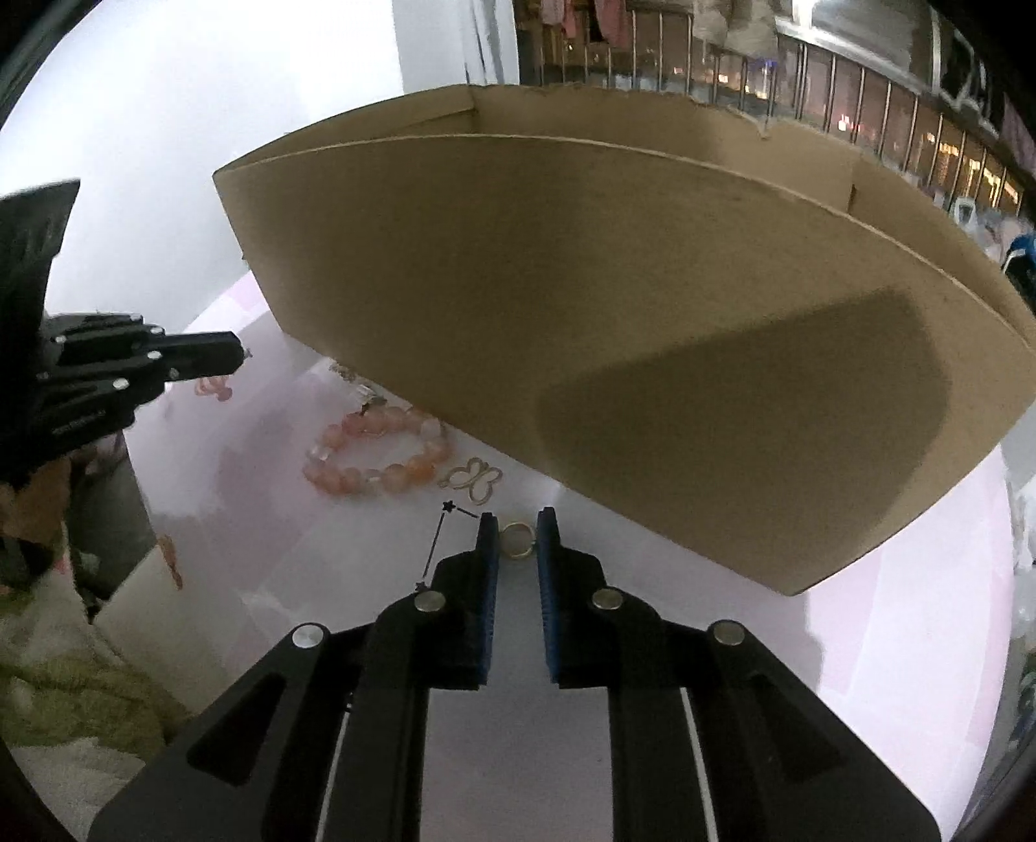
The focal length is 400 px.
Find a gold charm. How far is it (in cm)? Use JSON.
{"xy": [461, 478], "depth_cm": 14.4}
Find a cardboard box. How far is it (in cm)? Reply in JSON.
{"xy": [653, 296], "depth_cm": 6.1}
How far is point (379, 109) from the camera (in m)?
0.185
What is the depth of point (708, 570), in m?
0.114
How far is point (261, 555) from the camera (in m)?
0.127
